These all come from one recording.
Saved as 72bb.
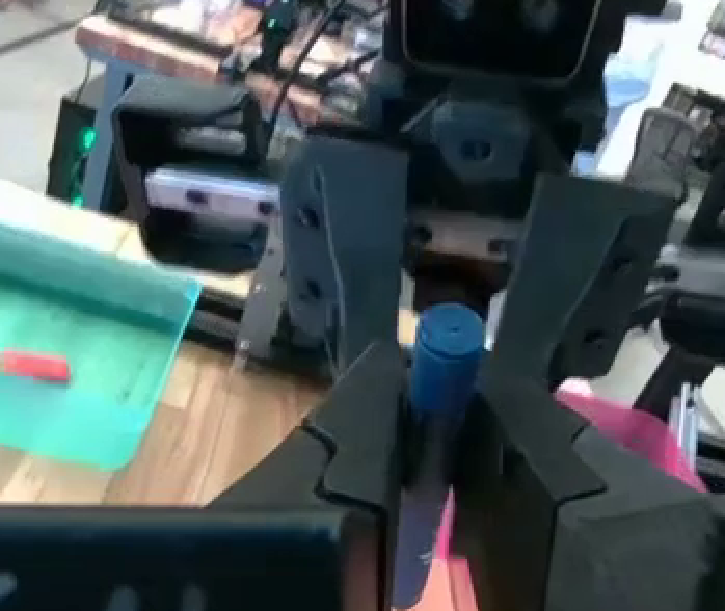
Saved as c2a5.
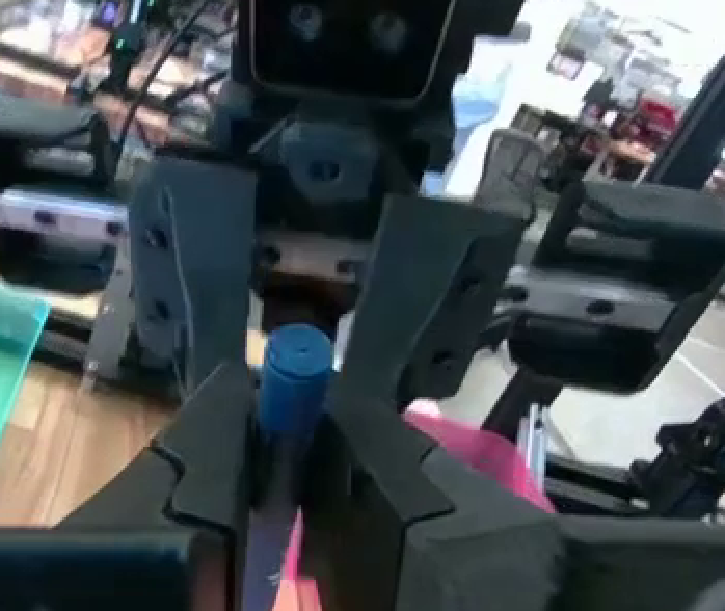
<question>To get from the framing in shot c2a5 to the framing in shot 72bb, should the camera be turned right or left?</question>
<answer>left</answer>
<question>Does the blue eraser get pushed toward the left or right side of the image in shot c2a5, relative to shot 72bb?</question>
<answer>left</answer>
